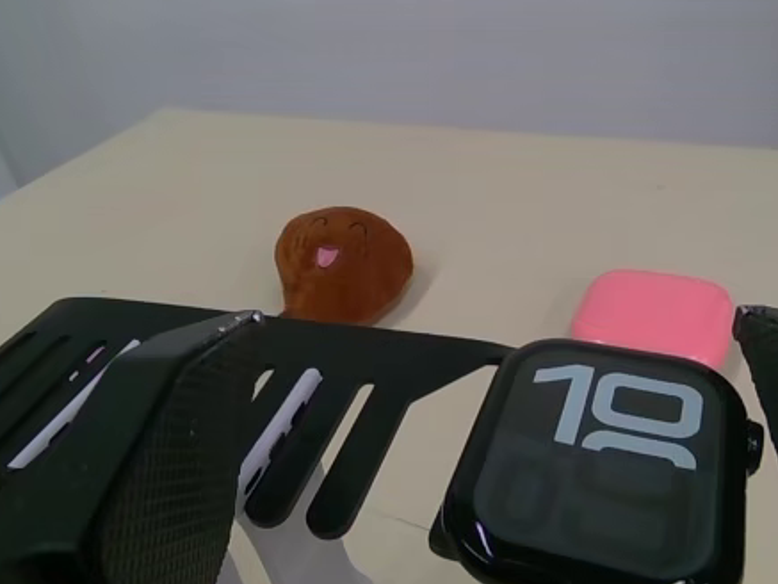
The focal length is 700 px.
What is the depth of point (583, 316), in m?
0.38
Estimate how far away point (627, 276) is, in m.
0.39
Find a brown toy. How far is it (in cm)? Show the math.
Position in the image: (344, 262)
Endpoints: (276, 265), (412, 265)
Size in pixels = 412 − 276 = 136 px
Actual size ≈ 8.1 cm
Depth = focal length × actual size ÷ size in pixels = 700 × 8.1 ÷ 136 = 41.7 cm
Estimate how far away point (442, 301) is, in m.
0.43
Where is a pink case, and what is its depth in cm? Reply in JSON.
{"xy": [645, 310], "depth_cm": 36.8}
